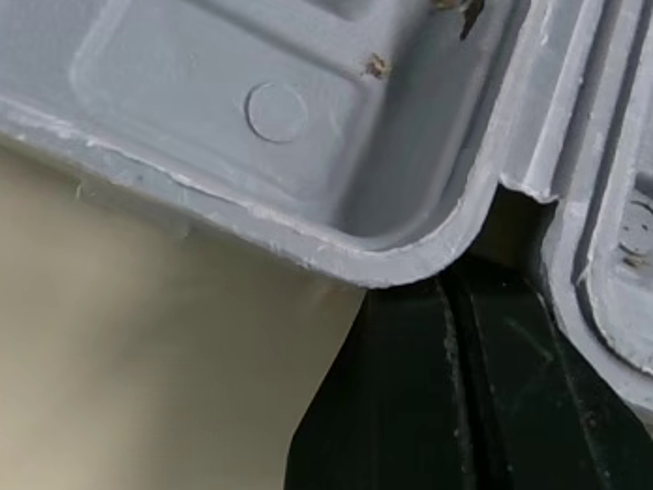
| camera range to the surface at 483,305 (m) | 0.071 |
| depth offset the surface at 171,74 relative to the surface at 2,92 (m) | 0.027 |
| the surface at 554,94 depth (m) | 0.082 |
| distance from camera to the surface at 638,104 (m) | 0.085 |
